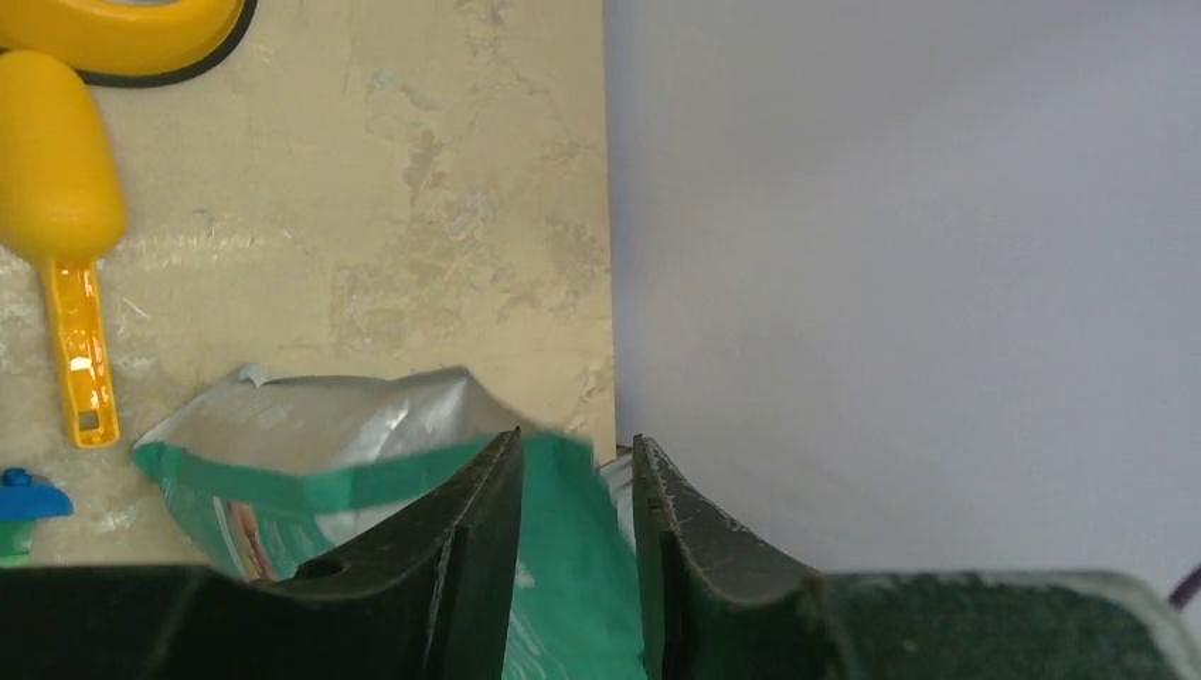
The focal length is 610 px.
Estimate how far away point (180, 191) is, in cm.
41.4
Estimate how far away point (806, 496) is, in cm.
73.2
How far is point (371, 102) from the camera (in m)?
0.520
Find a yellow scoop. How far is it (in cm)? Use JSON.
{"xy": [60, 187], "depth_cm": 33.7}
